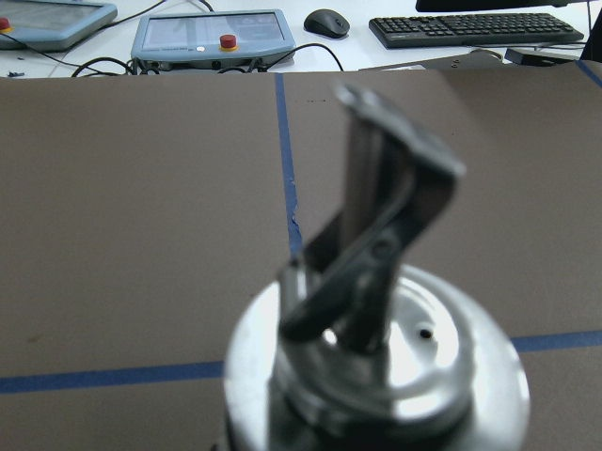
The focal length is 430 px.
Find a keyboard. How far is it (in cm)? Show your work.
Pixel: (470, 28)
Edges: (375, 33), (572, 26)
Span in the image = √((572 − 375)² + (33 − 26)²) = 197 px
Real span ≈ 44.2 cm
Distance = focal length × real span / span in the image = 430 × 44.2 / 197 = 96.5 cm
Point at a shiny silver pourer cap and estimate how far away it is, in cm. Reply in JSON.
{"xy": [376, 375], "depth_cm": 13.8}
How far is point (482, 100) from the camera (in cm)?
50.9
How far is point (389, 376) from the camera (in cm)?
13.8
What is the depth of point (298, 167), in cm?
40.3
